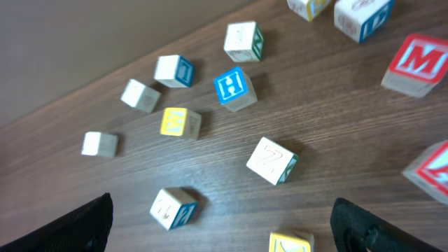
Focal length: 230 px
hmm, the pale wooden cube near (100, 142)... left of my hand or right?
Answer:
Should be left.
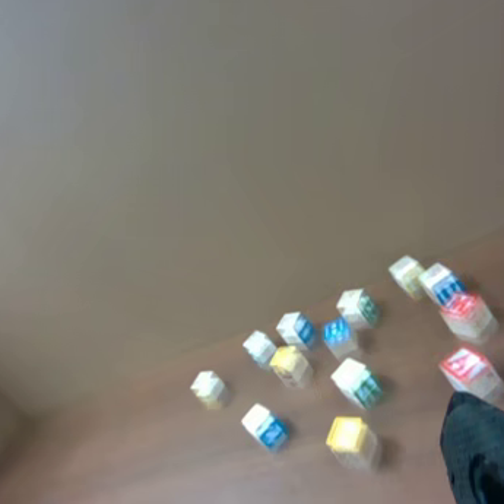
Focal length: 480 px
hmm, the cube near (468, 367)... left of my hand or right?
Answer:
Should be right.
